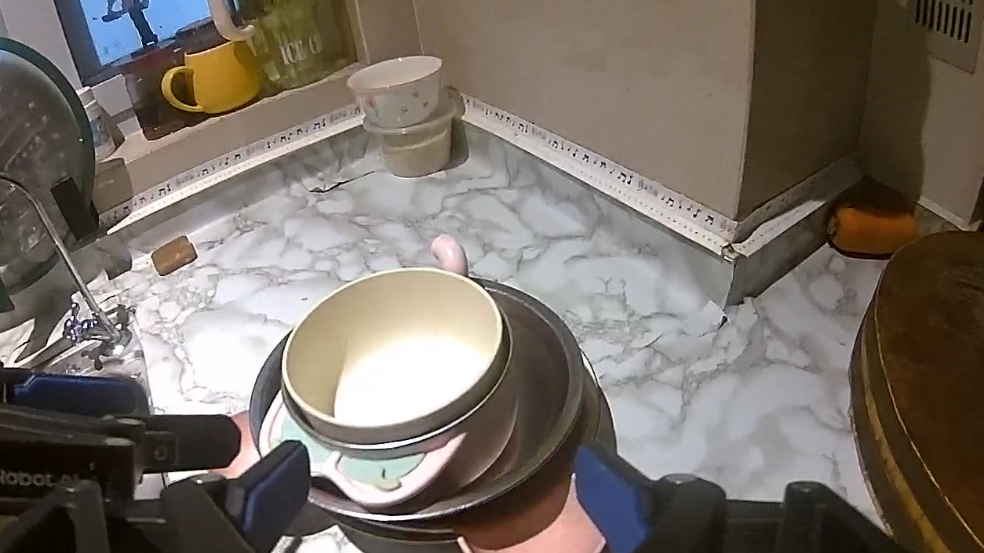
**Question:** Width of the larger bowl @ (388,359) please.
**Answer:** Best guess: 109mm.

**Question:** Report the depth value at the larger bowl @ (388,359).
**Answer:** That's 325mm.

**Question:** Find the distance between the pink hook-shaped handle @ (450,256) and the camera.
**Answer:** It's roughly 342mm from the lens.

